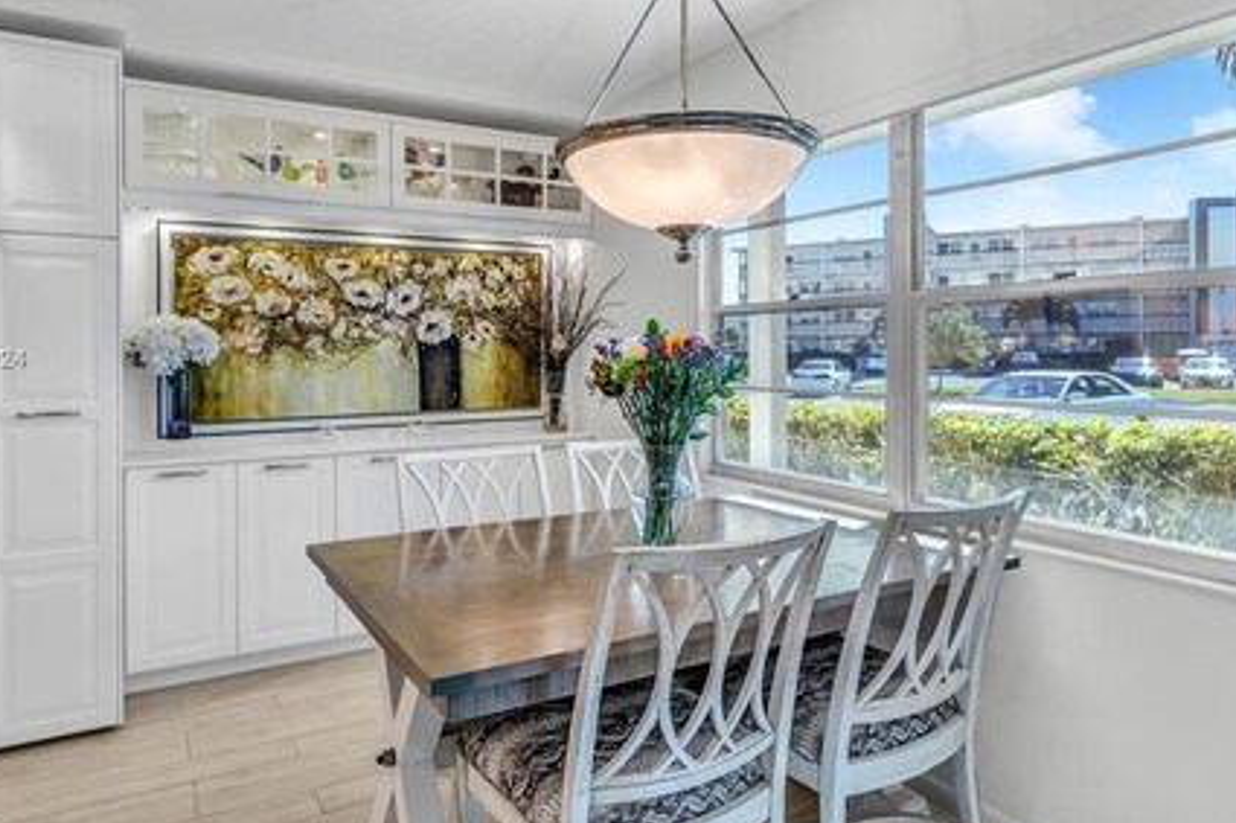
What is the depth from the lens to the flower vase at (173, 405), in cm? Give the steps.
Opposite edges: (173, 371), (175, 440)
True size parallel to the image plane ≈ 29.3 cm
Size in the image = sqrt((175 - 173)^2 + (440 - 371)^2) = 69 px
Focal length ≈ 840 px
Depth = focal length * true size / size in the image = 840 * 29.3 / 69 = 356.7 cm
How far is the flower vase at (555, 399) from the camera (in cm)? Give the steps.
Opposite edges: (555, 358), (555, 431)
True size parallel to the image plane ≈ 38.6 cm
Size in the image = 431 - 358 = 73 px
Depth = focal length * true size / size in the image = 840 * 38.6 / 73 = 444.2 cm
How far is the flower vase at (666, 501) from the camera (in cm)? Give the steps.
Opposite edges: (662, 443), (662, 545)
True size parallel to the image plane ≈ 27.1 cm
Size in the image = 545 - 443 = 102 px
Depth = focal length * true size / size in the image = 840 * 27.1 / 102 = 223.2 cm
